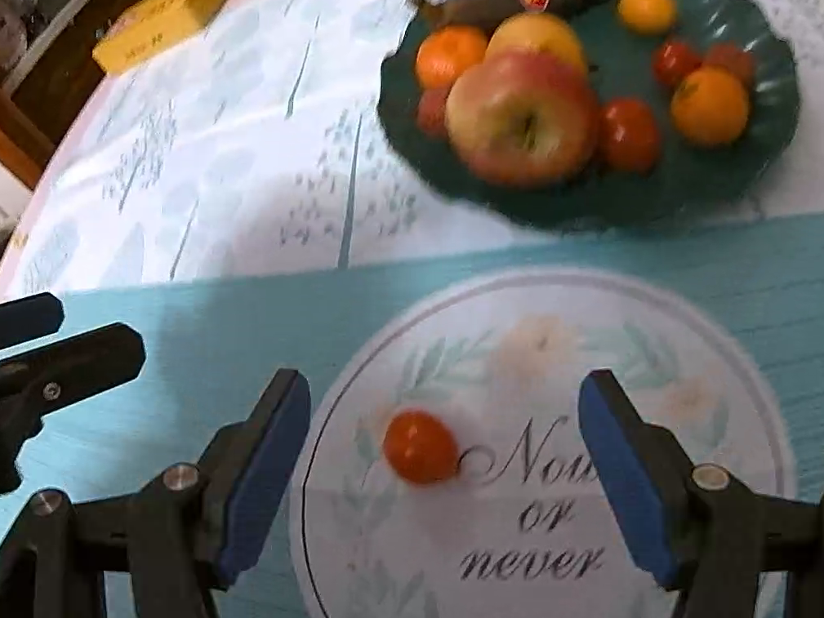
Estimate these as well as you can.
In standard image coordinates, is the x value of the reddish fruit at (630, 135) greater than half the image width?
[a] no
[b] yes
[b] yes

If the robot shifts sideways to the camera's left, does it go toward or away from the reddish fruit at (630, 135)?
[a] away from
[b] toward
[a] away from

